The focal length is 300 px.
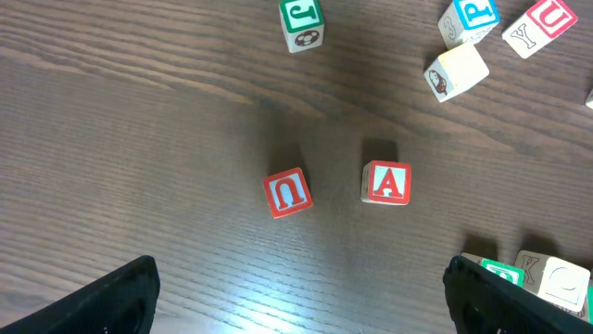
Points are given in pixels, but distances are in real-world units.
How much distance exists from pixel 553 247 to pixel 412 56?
193 mm

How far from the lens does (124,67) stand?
265 millimetres

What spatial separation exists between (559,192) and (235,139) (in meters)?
0.27

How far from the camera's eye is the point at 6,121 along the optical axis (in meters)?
0.26

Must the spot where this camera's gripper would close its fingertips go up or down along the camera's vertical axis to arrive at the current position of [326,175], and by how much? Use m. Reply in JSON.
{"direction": "up", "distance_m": 0.027}

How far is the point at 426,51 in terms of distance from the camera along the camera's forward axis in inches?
10.30

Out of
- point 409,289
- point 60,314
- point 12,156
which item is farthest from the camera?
point 12,156

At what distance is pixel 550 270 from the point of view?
0.21 m

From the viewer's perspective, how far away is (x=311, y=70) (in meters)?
0.26

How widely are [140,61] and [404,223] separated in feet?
0.88

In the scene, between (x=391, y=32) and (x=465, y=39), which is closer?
(x=465, y=39)

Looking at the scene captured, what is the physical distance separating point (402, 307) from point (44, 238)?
0.30 metres

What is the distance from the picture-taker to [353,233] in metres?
0.24

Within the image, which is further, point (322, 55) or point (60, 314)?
point (322, 55)

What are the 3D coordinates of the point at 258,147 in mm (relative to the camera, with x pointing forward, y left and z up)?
(254, 34, 17)

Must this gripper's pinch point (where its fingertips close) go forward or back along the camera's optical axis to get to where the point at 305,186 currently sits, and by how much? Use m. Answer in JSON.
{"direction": "forward", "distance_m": 0.124}

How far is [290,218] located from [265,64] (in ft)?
0.44

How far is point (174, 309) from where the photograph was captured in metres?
0.24

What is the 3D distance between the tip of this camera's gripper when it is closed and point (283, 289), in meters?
0.16

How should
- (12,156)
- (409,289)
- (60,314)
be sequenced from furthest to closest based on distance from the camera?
(12,156)
(409,289)
(60,314)

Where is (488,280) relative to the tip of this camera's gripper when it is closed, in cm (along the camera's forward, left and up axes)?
(-2.1, -4.8, 0.6)

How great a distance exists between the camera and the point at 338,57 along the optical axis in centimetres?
26.2

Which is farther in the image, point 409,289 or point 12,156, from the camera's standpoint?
point 12,156

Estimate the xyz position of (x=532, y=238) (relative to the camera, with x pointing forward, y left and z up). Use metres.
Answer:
(0.240, -0.188, -0.057)

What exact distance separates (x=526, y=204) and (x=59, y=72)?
417 millimetres

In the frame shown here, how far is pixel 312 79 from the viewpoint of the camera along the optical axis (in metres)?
0.26

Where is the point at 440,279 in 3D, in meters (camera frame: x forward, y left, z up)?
(0.237, -0.112, -0.089)
